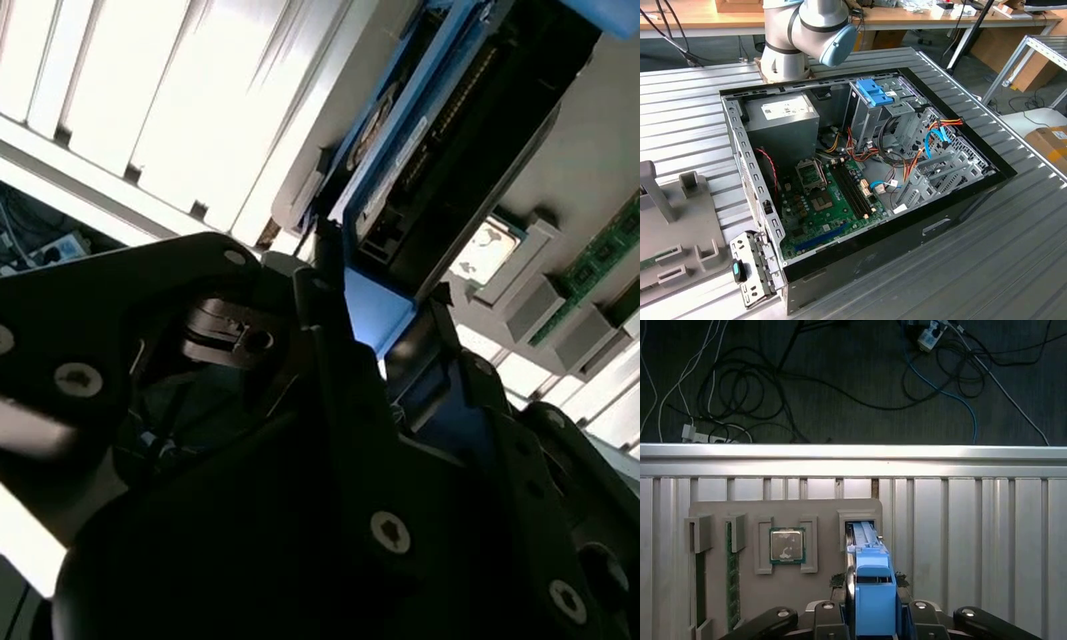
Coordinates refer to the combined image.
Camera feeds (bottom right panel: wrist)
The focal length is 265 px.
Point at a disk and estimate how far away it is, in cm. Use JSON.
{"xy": [873, 564], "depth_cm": 13.5}
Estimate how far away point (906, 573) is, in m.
0.29
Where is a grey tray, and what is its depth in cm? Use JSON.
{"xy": [821, 513], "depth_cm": 28.5}
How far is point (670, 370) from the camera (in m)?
1.11
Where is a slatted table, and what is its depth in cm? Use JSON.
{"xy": [974, 520], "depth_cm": 30.1}
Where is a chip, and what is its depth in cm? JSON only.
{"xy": [788, 545], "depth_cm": 27.0}
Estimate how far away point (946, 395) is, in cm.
115.0
